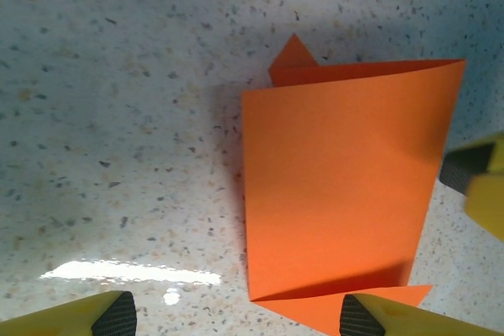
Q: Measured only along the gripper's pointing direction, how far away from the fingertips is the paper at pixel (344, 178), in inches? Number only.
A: 2.1
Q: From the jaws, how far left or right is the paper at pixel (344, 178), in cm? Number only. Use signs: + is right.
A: 4.2
